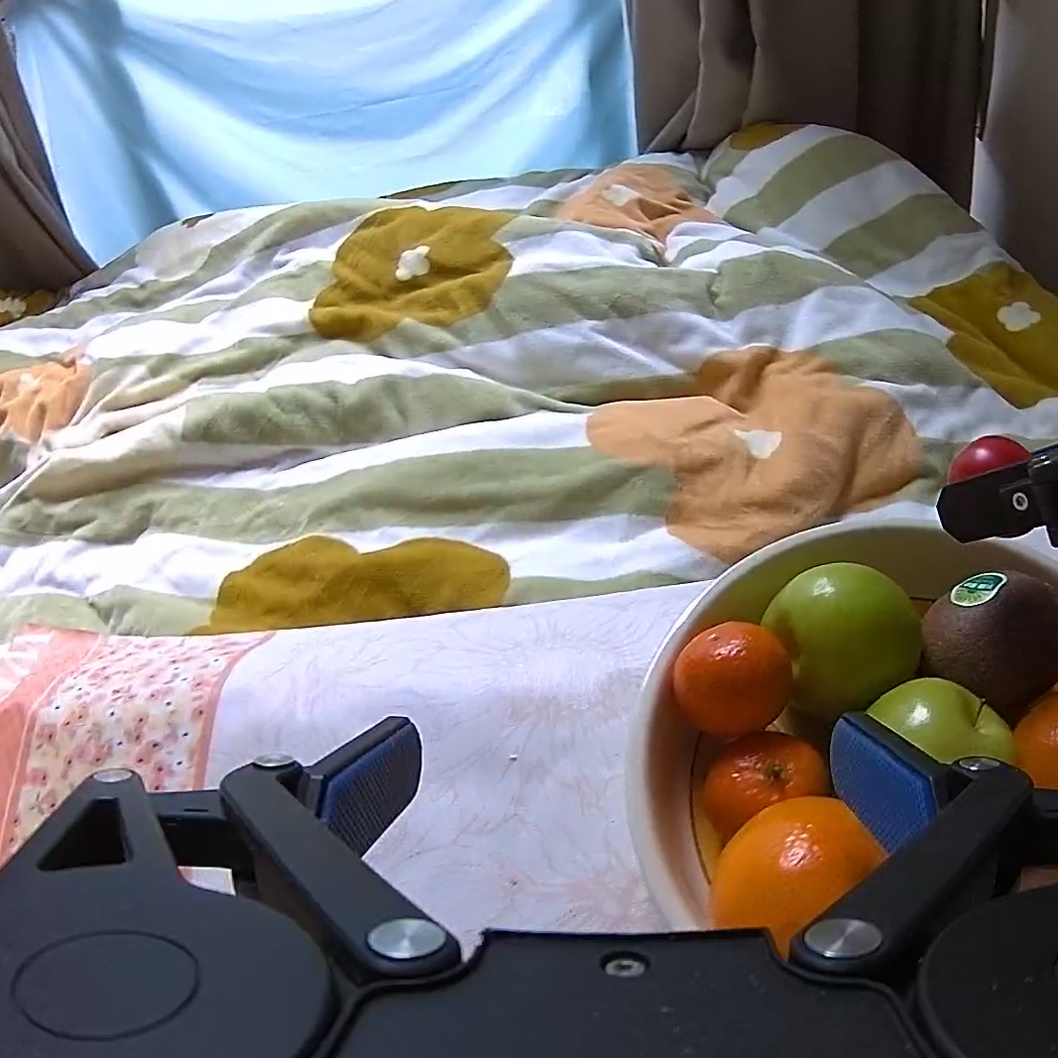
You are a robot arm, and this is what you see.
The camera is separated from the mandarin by 21.8 cm.
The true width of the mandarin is 3.7 cm.
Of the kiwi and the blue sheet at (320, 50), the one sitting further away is the blue sheet.
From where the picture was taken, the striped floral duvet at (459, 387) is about 68.9 cm away.
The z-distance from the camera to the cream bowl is 23.7 cm.
